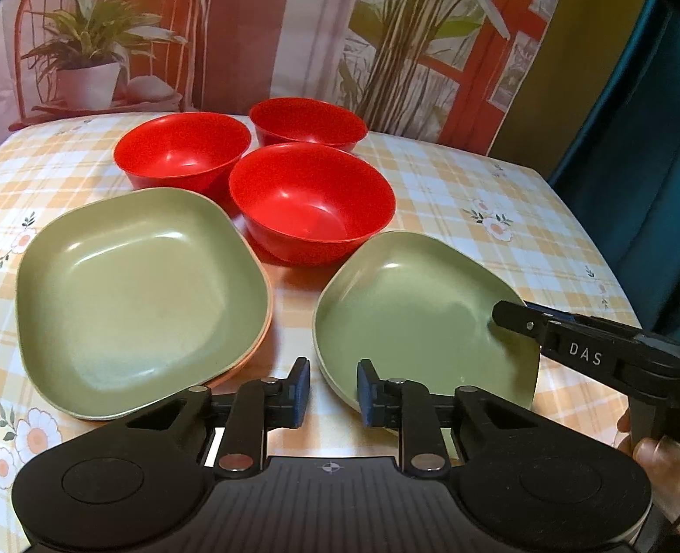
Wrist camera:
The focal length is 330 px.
Input: Quick check: how far is the spot at [193, 400] from the spot at [103, 127]? In mm, please.
Output: Roughly 436 millimetres.
Input: Which is the more faraway one, the spot at [387, 206] or the spot at [103, 127]?
Output: The spot at [103, 127].
Input: Tell me which of the spot at [381, 512] and the spot at [106, 258] sits nearer to the lens.
Output: The spot at [381, 512].
Input: What's the distance to the spot at [94, 217] from the camera position? In mm, please.
Output: Roughly 177 millimetres.
Input: Need depth of the spot at [193, 400] from the camera. In mm, please.
Output: Roughly 81 millimetres.
Input: I want to know how far the spot at [604, 297] is from the camera. In mm, please.
Output: Roughly 321 millimetres.
